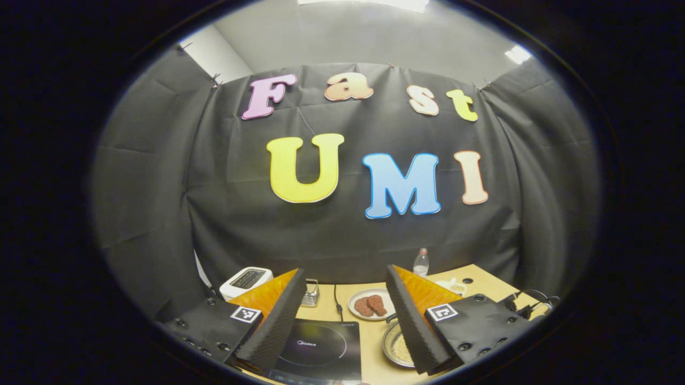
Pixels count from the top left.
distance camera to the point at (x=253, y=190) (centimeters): 70.1
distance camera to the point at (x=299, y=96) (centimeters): 75.0
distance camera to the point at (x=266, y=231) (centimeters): 70.3
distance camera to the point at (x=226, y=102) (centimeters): 71.8
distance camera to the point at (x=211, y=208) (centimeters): 67.8
